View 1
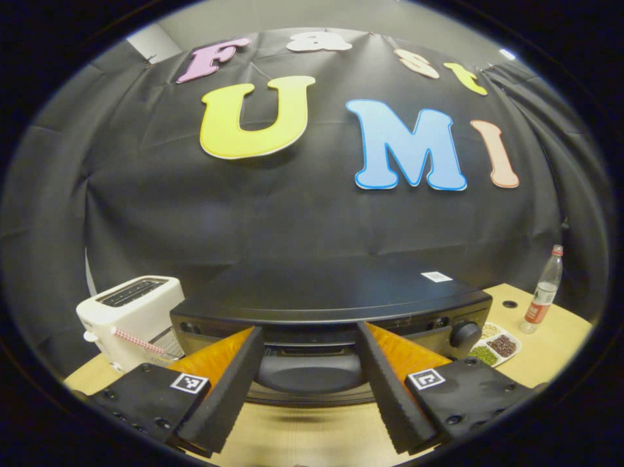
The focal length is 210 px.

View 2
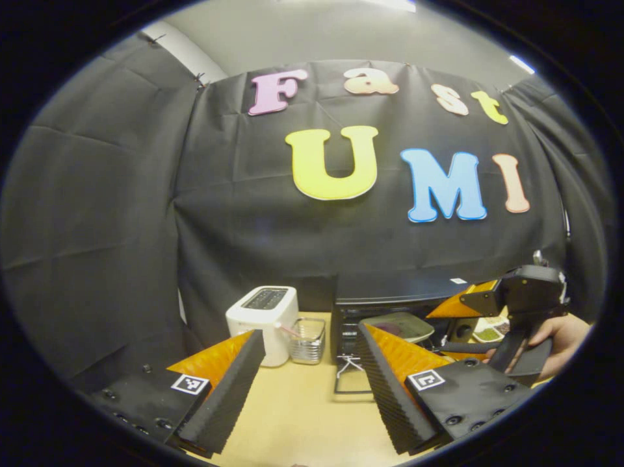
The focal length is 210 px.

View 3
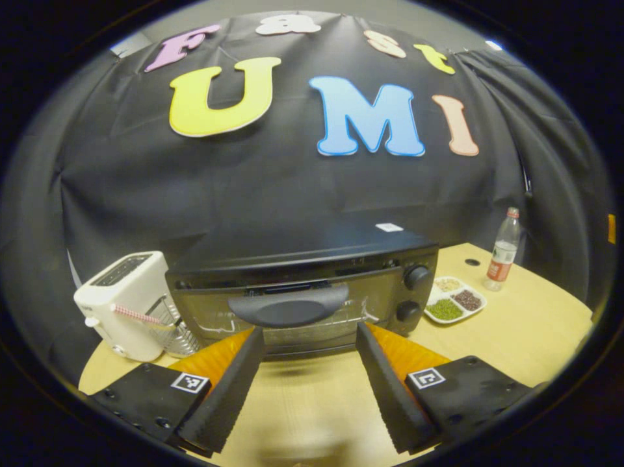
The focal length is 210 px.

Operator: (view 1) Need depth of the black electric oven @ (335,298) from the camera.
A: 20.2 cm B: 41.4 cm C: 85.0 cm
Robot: A
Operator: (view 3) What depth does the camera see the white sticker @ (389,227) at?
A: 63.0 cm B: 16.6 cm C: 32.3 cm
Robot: C
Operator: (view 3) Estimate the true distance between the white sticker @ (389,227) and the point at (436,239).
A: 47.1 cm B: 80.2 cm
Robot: A
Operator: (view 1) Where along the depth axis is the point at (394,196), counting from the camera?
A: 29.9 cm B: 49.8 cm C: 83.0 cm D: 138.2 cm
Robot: B
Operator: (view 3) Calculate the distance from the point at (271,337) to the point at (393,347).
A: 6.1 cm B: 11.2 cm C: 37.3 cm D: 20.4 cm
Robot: D
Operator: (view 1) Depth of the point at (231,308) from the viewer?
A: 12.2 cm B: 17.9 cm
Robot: B
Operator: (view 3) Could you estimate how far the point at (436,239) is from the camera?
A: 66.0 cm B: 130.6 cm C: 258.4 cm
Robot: A
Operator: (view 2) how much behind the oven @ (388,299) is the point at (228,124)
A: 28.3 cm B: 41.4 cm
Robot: B
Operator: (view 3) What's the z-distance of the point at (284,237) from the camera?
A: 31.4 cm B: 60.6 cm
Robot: A
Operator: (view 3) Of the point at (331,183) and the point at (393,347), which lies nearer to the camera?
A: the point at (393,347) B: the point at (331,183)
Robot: A
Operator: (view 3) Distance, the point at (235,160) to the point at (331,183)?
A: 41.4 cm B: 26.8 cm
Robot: B
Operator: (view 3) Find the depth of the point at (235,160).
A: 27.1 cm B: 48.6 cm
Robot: B
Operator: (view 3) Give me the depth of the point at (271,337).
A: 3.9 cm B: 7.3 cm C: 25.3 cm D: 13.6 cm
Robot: C
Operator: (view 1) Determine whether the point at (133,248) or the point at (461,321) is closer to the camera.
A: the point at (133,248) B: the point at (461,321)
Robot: B
